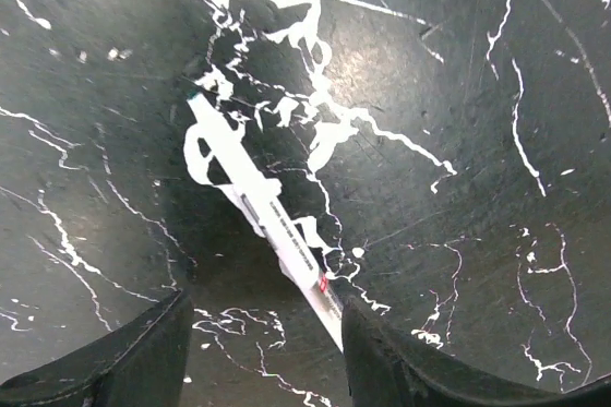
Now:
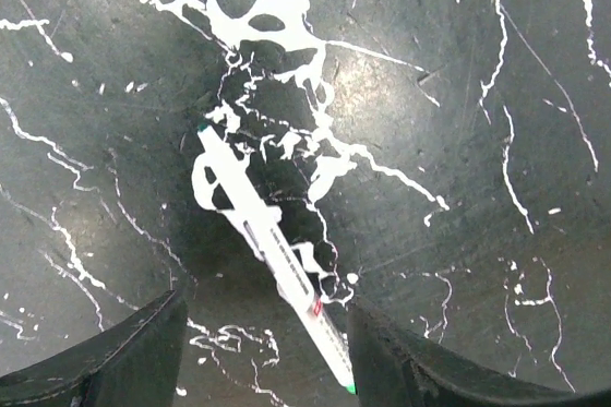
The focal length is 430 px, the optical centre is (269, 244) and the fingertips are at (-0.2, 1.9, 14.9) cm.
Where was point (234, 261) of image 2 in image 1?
[233, 239]
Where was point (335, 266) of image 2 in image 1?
[339, 240]
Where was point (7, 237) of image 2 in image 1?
out of view
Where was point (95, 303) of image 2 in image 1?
[91, 290]
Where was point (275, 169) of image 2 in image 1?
[272, 138]
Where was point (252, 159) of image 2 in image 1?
[248, 129]
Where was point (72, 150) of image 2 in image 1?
[56, 126]
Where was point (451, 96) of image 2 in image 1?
[455, 51]
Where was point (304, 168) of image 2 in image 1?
[303, 136]
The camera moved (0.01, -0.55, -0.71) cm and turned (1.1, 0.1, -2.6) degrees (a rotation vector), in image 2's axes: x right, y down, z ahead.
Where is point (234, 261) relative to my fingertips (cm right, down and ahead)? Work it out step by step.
Match in image 1: (233, 239)
Lens distortion: small
Corrected for the turn = (233, 239) rotated by (-1.1, -0.1, 2.6) degrees = (232, 246)
Shift in y = 246 - 261 = -15 px
Pixels from centre = 246 - 244 = 2 px
Depth = (focal length · move down - pixels from centre · move ahead) / shift = (430 · (-0.55) - 2 · (-0.71)) / (-15) = (-236.5 - (-1.42)) / (-15) = -235.08 / (-15) = 15.7 cm
Right of the camera = (x - centre x) · depth / focal length = (234 - 269) · 15.7 / 430 = -1.3 cm
Down from the camera = (y - centre y) · depth / focal length = (261 - 244) · 15.7 / 430 = 0.6 cm
From the fingertips = (right, down, depth) - fingertips = (-1.3, 0.6, 15.7) - (-0.2, 1.9, 14.9) = (-1.1, -1.3, 0.8) cm
Between the fingers? maybe
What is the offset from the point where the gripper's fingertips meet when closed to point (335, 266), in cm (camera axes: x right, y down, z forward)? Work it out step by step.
Match in image 1: (339, 240)
Lens distortion: small
Corrected for the turn = (339, 240) rotated by (-1.1, -0.1, 2.6) degrees = (338, 251)
Shift in y = 251 - 266 = -15 px
Pixels from centre = 251 - 244 = 7 px
Depth = (focal length · move down - pixels from centre · move ahead) / shift = (430 · (-0.55) - 7 · (-0.71)) / (-15) = (-236.5 - (-4.97)) / (-15) = -231.53 / (-15) = 15.4 cm
Right of the camera = (x - centre x) · depth / focal length = (335 - 269) · 15.4 / 430 = 2.4 cm
Down from the camera = (y - centre y) · depth / focal length = (266 - 244) · 15.4 / 430 = 0.8 cm
From the fingertips = (right, down, depth) - fingertips = (2.4, 0.8, 15.4) - (-0.2, 1.9, 14.9) = (2.6, -1.1, 0.5) cm
Between the fingers? maybe
